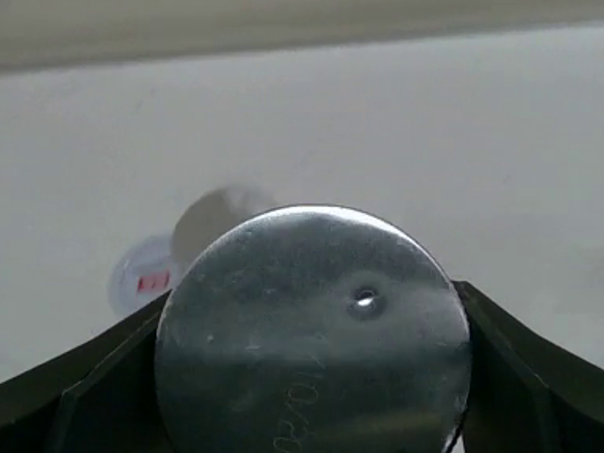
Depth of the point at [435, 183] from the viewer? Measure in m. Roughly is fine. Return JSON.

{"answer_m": 0.48}

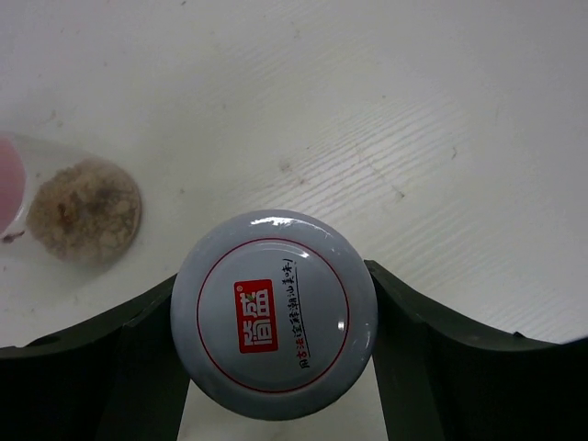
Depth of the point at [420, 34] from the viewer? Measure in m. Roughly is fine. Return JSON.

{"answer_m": 0.21}

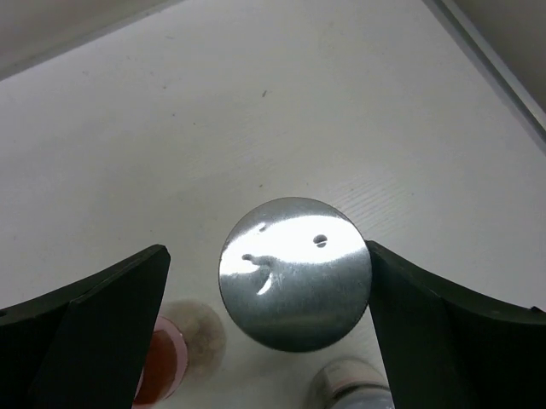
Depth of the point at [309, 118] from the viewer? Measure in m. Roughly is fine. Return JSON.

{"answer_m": 0.31}

